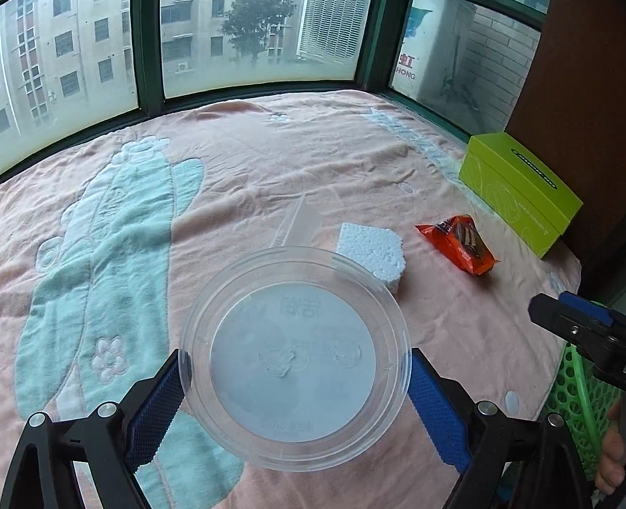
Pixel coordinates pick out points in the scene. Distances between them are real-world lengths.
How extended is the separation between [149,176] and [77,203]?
0.111m

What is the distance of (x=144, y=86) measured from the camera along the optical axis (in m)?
0.410

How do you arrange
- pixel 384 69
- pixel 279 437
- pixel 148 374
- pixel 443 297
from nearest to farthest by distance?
pixel 279 437 → pixel 148 374 → pixel 443 297 → pixel 384 69

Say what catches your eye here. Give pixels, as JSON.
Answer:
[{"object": "clear plastic lid", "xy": [294, 365]}]

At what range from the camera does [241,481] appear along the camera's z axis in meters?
0.130

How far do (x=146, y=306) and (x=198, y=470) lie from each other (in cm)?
13.9

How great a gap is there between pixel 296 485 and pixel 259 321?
0.116 metres

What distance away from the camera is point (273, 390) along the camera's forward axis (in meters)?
0.115

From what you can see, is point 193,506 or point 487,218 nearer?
point 193,506

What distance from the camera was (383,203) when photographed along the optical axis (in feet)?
1.118

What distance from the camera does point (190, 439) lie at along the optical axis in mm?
143

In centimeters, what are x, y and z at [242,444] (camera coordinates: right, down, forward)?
(-3.1, 8.5, 10.2)

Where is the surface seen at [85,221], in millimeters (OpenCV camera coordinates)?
(-272, -47, 256)

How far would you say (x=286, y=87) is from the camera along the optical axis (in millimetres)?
618

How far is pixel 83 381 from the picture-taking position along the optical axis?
0.147 m

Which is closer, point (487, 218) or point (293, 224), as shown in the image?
point (293, 224)

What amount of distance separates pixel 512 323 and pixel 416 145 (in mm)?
388

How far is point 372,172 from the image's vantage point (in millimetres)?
387
